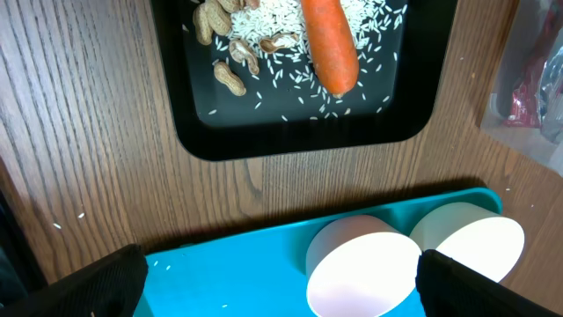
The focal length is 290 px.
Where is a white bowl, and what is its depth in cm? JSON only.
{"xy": [476, 236], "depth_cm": 28.1}
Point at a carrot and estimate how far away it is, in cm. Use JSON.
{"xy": [331, 40], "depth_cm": 18.6}
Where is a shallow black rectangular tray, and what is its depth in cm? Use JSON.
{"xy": [247, 133], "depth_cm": 22.9}
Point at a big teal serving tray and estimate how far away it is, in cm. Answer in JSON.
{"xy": [233, 276], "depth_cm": 30.1}
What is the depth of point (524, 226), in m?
0.368
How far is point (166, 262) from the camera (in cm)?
27.6
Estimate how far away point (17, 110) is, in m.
0.196
